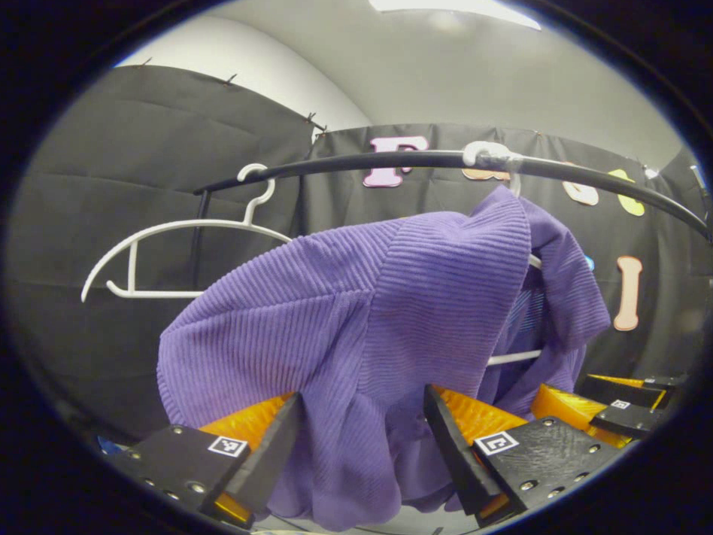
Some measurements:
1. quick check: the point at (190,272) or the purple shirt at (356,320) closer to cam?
That would be the purple shirt at (356,320).
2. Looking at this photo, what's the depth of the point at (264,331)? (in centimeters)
It's about 10.5 cm away.
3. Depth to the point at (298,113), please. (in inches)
45.0 in or so.
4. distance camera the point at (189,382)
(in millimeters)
The depth is 90 mm.
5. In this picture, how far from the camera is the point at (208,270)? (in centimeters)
Its depth is about 77.4 cm.
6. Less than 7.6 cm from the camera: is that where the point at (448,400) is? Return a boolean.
False
